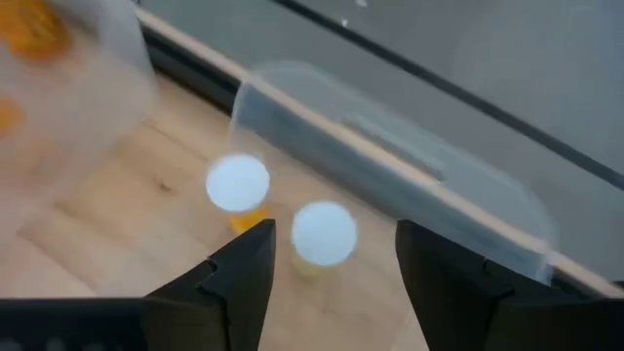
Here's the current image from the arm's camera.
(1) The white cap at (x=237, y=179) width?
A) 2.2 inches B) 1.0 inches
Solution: B
